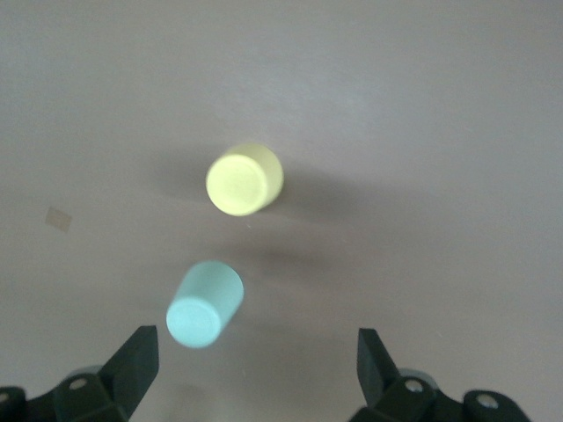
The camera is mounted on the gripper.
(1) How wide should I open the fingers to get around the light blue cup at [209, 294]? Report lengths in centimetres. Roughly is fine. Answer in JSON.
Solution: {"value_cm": 6}
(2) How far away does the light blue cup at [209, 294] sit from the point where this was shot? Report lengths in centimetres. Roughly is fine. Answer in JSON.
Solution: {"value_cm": 35}
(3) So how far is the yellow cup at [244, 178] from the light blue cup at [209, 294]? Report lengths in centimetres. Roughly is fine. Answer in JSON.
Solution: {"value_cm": 13}
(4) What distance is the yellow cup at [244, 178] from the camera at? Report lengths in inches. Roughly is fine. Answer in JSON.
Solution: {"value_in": 12}
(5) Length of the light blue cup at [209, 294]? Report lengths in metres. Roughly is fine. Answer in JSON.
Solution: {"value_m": 0.10}
